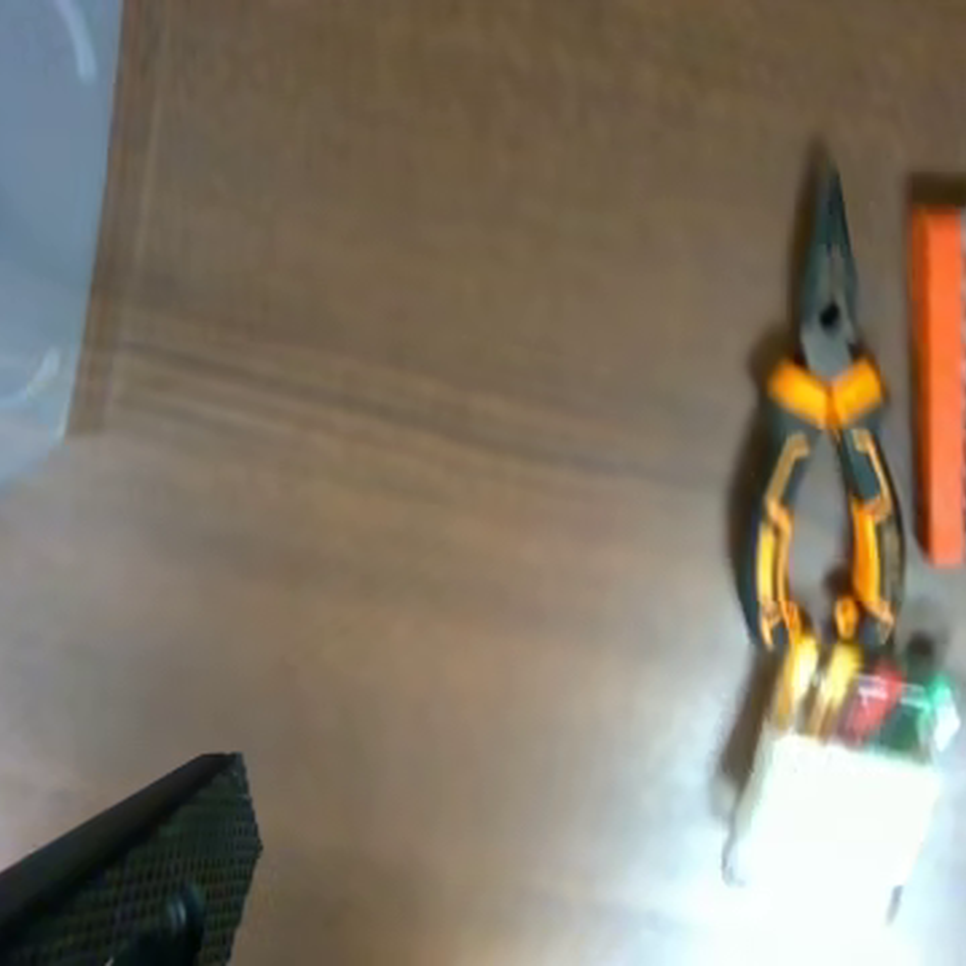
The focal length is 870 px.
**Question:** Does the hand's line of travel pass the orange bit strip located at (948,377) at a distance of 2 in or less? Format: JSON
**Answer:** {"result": false}

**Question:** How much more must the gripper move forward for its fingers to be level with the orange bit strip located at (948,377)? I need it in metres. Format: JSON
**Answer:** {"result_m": 0.201}

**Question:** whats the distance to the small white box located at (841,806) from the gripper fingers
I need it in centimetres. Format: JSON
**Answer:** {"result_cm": 26.3}

